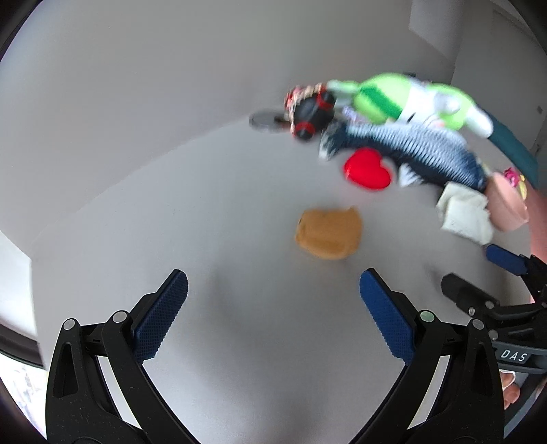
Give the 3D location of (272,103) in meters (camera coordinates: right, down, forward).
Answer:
(-0.003, -0.180, 0.298)

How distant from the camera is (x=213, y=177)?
21.2cm

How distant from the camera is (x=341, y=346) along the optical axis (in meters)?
0.12

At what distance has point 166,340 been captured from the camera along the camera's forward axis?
11.6 cm

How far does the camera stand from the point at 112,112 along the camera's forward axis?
15.1 cm

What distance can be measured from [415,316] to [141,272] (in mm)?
185

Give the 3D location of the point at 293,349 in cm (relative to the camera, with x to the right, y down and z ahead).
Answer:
(1.2, 8.4, 11.8)

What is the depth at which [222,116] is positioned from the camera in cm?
25.6

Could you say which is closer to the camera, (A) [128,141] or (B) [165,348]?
(B) [165,348]

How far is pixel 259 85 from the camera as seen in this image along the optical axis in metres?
0.26

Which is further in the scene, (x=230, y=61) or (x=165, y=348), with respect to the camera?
(x=230, y=61)

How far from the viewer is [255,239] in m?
0.17

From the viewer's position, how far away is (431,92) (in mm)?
179

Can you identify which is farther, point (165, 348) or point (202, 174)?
point (202, 174)

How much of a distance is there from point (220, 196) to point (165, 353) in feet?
0.48

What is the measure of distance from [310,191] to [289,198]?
2.4 cm

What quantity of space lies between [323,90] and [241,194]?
15.3 centimetres

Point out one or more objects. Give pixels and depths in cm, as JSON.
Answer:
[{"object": "small brown plush", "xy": [328, 233], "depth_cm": 13.9}]
